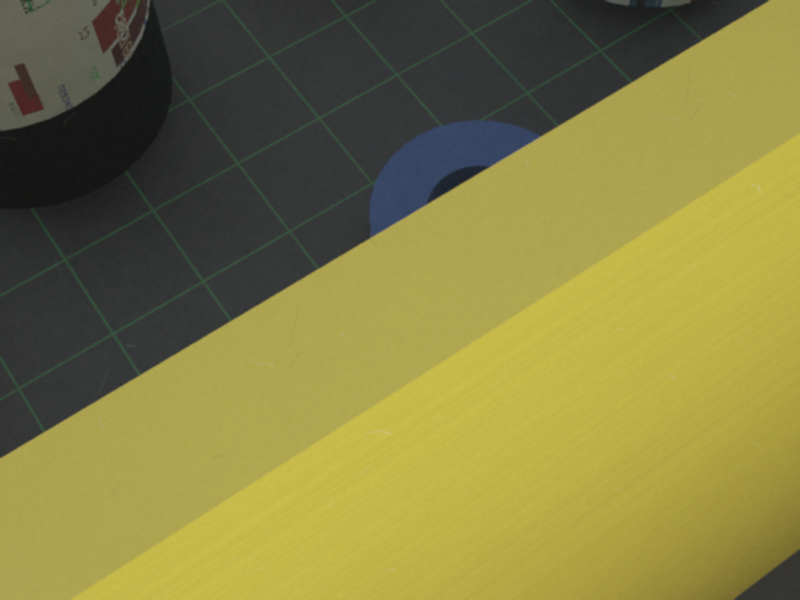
[INFO] pixel (x=462, y=353) z-depth: 15.3 centimeters.
[INFO] pixel (x=139, y=88) z-depth: 36.1 centimeters.
[INFO] pixel (x=414, y=170) z-depth: 35.4 centimeters.
[INFO] pixel (x=10, y=160) z-depth: 34.9 centimeters.
[INFO] pixel (x=168, y=499) z-depth: 14.3 centimeters.
